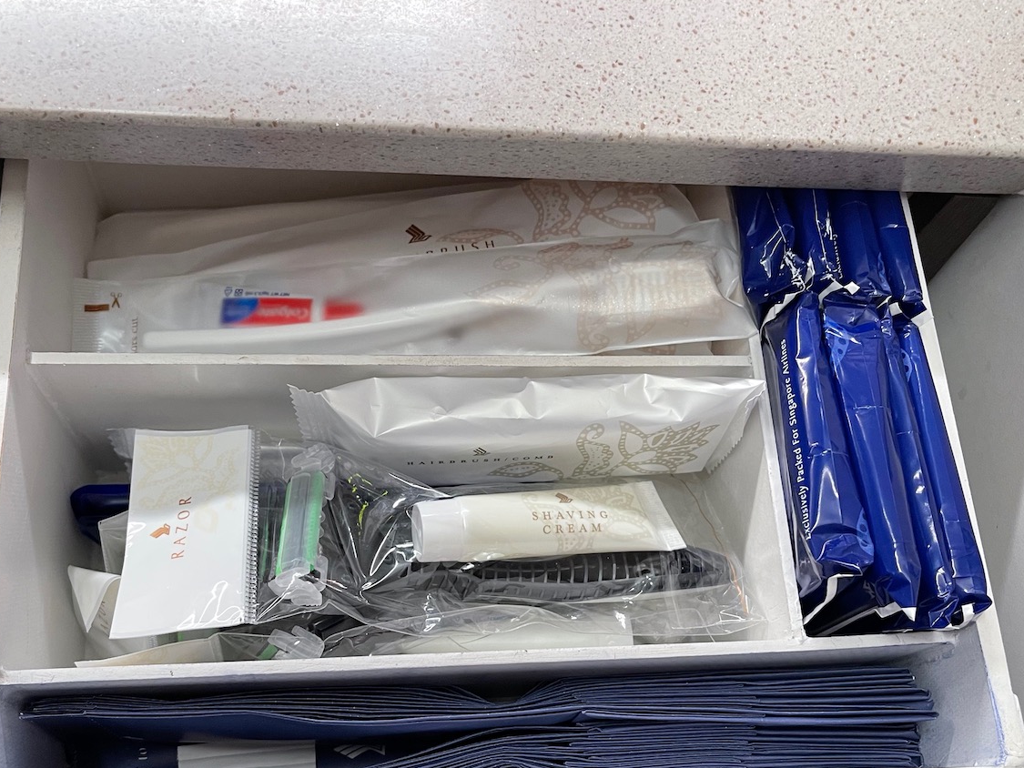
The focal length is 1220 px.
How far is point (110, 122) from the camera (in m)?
0.326
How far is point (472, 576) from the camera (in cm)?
36.9
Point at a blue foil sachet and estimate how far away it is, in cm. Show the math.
Position in the image: (874, 445)
Opposite edges: (841, 292), (909, 617)
Span in the image = √((909 − 841)² + (617 − 292)²) = 332 px
Real span ≈ 9.7 cm
Distance from the camera = focal length × real span / span in the image = 1220 × 9.7 / 332 = 35.6 cm
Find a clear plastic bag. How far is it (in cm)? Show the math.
Position in the image: (470, 588)
Opposite edges: (131, 506), (743, 593)
Span in the image = √((743 − 131)² + (593 − 506)²) = 618 px
Real span ≈ 18.9 cm
Distance from the camera = focal length × real span / span in the image = 1220 × 18.9 / 618 = 37.3 cm
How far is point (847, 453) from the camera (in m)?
0.357
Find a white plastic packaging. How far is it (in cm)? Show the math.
Position in the image: (433, 303)
Opposite edges: (73, 314), (723, 287)
Span in the image = √((723 − 73)² + (314 − 287)²) = 651 px
Real span ≈ 20.8 cm
Distance from the camera = focal length × real span / span in the image = 1220 × 20.8 / 651 = 39.0 cm
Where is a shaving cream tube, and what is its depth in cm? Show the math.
Position in the image: (543, 522)
Opposite edges: (415, 530), (669, 517)
Span in the image = √((669 − 415)² + (530 − 517)²) = 254 px
Real span ≈ 7.7 cm
Distance from the camera = focal length × real span / span in the image = 1220 × 7.7 / 254 = 37.0 cm
